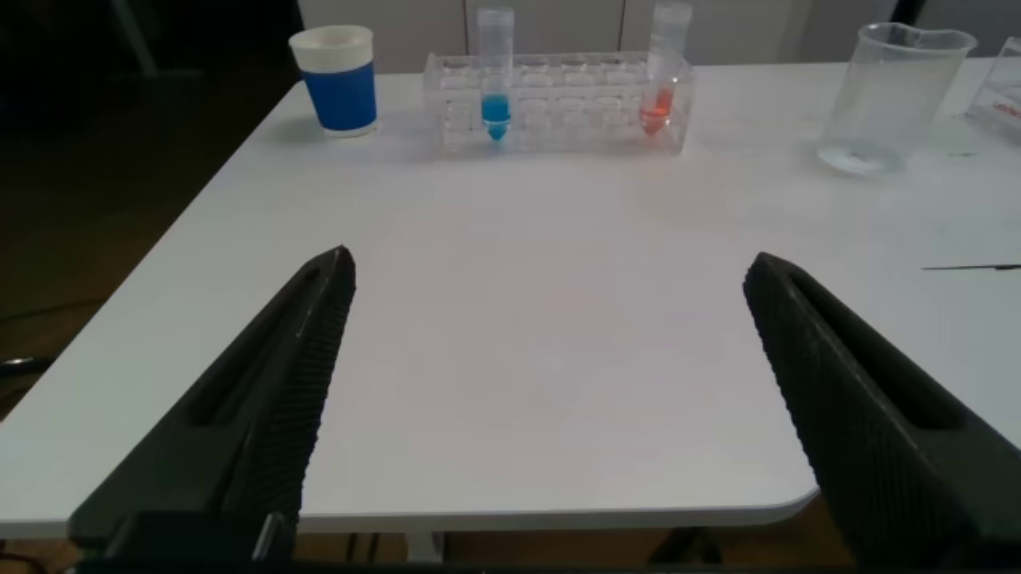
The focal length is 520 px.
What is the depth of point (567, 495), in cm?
23.4
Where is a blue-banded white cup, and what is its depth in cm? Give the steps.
Location: (331, 48)
Opposite edges: (307, 83), (373, 79)
Apparent span = sqrt((373 - 307)^2 + (83 - 79)^2) = 66 px
Real span ≈ 6.1 cm
Distance from the camera = focal length * real span / apparent span = 520 * 6.1 / 66 = 48.1 cm
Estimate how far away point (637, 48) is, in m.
1.32
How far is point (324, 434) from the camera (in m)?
0.26
